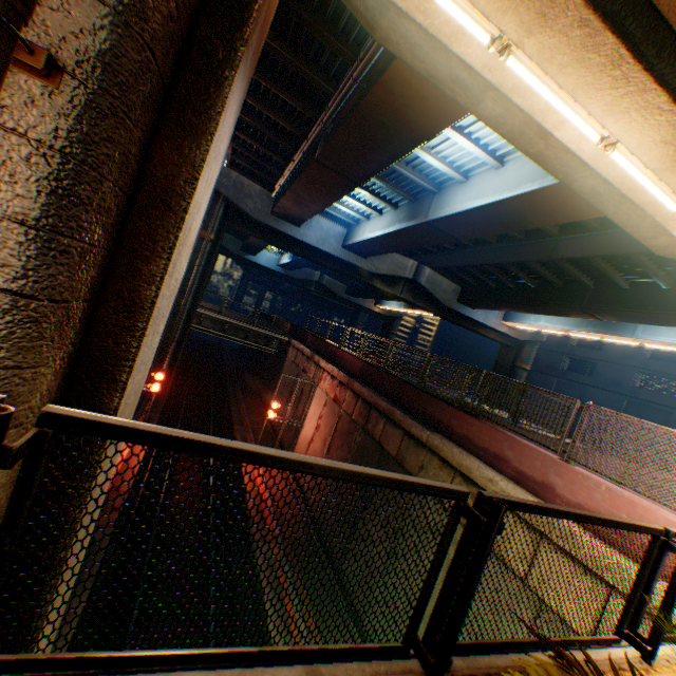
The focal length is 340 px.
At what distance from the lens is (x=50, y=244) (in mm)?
1854

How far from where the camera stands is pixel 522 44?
4430mm

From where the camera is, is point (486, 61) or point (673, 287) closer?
point (486, 61)

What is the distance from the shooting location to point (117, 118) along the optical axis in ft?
6.43

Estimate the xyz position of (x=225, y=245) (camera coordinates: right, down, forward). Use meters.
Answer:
(-15.30, -12.57, 45.97)

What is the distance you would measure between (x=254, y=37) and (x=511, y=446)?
830 centimetres

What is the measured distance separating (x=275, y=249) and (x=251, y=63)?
43143mm

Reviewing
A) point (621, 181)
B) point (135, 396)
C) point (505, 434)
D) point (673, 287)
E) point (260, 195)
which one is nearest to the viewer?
point (135, 396)

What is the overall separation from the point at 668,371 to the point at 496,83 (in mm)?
39357

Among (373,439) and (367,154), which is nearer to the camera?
(367,154)

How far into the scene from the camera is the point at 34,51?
1.53m

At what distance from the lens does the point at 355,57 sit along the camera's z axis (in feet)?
30.5

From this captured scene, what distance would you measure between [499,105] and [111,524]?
14899mm

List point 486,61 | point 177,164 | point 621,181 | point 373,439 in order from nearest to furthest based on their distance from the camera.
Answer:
point 177,164
point 486,61
point 621,181
point 373,439

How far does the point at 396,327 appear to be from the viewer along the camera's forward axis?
57625 mm

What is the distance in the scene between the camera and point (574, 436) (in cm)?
661

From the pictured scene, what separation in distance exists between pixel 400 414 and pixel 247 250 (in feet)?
130

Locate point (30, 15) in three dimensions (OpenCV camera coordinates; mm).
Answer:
(-1326, -1390, 1456)

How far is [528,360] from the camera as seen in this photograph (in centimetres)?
3338

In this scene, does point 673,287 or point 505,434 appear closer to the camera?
point 505,434

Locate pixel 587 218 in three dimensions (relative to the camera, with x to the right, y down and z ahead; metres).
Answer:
(7.60, -3.65, 10.28)

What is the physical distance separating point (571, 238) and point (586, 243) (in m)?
0.93

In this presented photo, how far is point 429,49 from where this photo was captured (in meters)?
5.68
